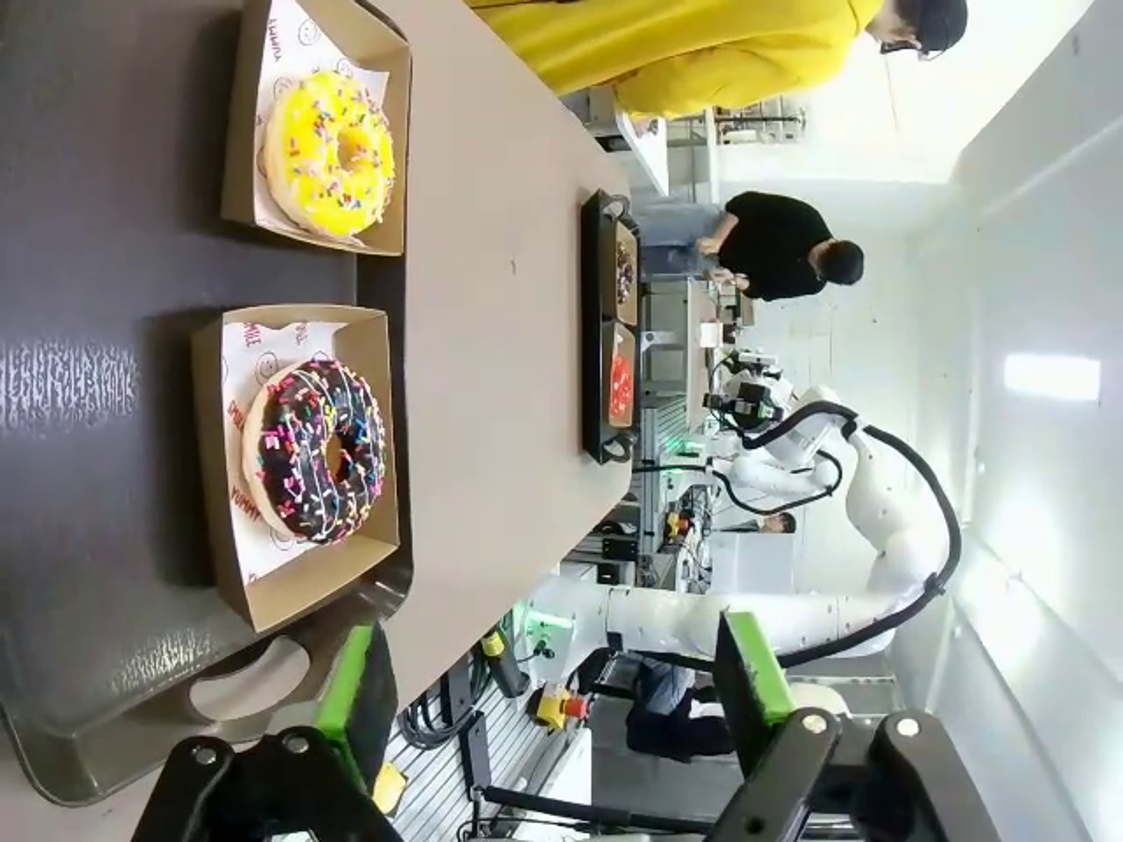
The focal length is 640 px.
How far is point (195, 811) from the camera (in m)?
0.074
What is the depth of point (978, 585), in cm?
305.6
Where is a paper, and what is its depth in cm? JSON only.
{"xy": [255, 351], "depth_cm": 28.2}
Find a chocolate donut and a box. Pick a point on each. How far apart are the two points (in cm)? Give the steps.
Chocolate donut: at (313, 402), depth ~ 28.8 cm
Box: at (369, 44), depth ~ 32.8 cm
Gap in the image plane ~ 22.3 cm
Depth gap = 32.8 - 28.8 = 4.0 cm
Straight-line distance = sqrt(gap in the image plane**2 + depth gap**2) = sqrt(22.3**2 + 4.0**2) = 22.7 cm
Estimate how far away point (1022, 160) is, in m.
2.602
